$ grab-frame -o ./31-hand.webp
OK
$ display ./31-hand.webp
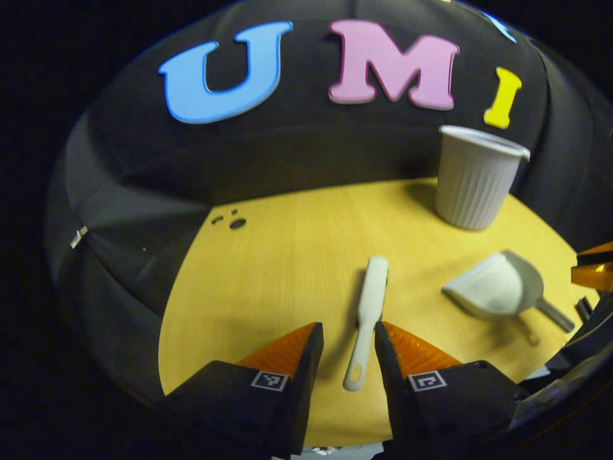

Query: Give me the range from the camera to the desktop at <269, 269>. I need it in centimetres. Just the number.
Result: 42.9
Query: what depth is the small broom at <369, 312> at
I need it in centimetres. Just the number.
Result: 23.4
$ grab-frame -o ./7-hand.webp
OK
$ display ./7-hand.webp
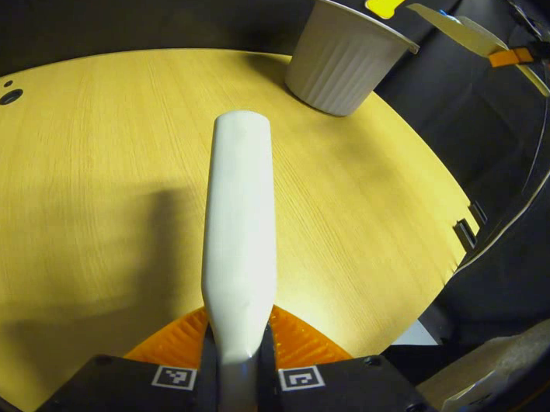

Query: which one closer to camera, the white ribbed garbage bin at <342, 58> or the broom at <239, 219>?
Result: broom
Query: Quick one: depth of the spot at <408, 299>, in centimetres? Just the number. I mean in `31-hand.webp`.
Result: 30.5
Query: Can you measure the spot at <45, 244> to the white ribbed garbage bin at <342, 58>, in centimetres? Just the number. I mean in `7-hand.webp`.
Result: 54.3
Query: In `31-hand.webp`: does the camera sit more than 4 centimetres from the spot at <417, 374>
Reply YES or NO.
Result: YES
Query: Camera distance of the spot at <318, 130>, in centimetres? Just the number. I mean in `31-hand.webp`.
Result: 44.5
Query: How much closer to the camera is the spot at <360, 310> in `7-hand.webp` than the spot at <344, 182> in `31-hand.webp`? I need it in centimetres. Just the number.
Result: 30.8
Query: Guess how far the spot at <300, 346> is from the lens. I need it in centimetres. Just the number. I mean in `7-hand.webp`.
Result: 10.2
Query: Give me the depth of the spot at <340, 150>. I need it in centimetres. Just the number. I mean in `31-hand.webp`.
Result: 49.2
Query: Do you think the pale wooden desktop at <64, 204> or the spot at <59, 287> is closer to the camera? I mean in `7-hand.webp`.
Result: spot at <59, 287>
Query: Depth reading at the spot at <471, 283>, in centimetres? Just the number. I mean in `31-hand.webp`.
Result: 28.7
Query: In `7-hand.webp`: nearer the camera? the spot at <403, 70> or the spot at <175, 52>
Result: spot at <175, 52>
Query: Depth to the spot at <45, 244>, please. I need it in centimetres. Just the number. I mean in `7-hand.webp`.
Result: 17.5
